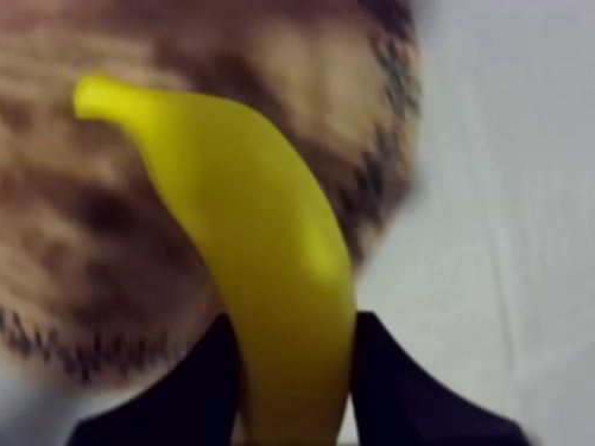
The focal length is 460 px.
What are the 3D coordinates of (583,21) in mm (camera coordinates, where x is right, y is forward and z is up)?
(180, 231, 128)

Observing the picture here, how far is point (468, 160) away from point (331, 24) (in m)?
0.105

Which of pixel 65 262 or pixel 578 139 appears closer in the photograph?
pixel 65 262

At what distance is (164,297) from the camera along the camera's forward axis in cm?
22.1

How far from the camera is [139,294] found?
219 mm

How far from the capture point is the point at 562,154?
0.252 m

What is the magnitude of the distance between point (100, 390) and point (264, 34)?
0.653ft

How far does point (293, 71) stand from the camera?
206 millimetres

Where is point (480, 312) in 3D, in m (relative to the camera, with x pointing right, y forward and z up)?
(0.114, 0.268, -0.056)

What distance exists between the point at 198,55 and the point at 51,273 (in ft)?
0.421

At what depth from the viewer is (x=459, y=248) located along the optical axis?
0.253 meters

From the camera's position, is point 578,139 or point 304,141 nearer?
point 304,141

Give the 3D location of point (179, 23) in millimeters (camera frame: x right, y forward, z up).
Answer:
(-54, 193, 91)

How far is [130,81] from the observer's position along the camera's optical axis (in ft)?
0.639

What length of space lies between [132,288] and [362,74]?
15.3 cm

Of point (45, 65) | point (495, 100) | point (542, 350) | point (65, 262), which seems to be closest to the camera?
point (45, 65)

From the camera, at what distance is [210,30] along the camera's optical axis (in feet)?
0.643

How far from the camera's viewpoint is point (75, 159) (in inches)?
7.82

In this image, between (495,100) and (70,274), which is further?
(495,100)

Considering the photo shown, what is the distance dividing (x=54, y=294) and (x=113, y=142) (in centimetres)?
8.3

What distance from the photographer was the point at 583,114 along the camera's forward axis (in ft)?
0.813

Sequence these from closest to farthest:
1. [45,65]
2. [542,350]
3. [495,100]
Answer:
[45,65], [495,100], [542,350]

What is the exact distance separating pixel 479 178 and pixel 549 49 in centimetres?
9.4
